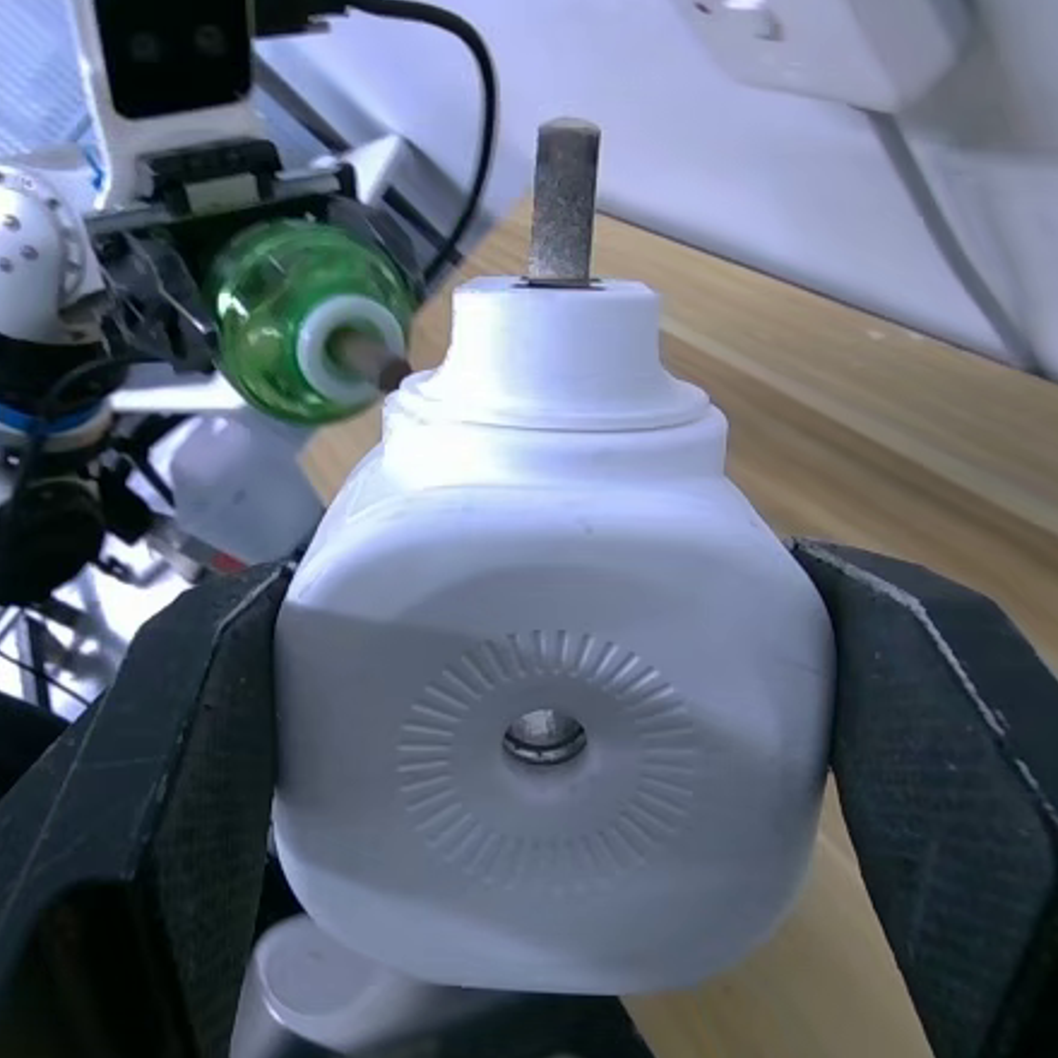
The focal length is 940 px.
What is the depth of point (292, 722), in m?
0.091
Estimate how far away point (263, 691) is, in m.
0.089
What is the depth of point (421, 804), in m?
0.094
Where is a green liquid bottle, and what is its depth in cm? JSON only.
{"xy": [308, 304], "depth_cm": 19.1}
